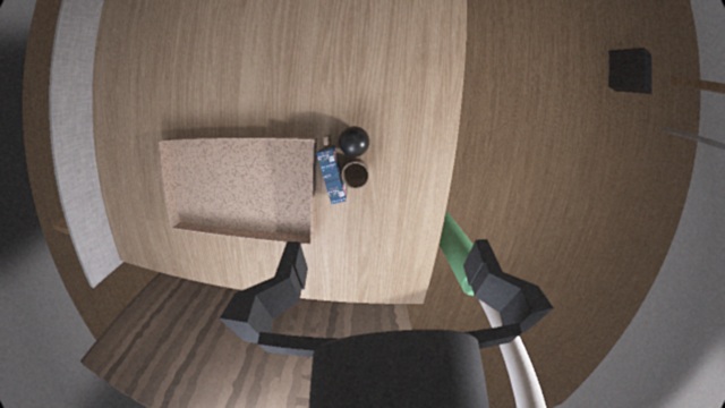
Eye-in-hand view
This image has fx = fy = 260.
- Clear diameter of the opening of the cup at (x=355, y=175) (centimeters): 4.5 cm
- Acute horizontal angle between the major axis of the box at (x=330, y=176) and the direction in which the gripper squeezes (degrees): 77°
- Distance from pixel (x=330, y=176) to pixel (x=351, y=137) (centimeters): 7.7 cm
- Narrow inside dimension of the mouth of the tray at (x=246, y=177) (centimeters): 20.6 cm
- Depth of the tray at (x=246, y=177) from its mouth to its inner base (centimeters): 3.6 cm
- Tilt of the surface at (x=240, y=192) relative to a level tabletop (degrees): 0°
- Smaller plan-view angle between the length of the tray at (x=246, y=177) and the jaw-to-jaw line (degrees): 5°
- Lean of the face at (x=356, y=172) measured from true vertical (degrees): 89°
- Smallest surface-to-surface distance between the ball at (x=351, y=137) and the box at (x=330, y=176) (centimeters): 1.1 cm
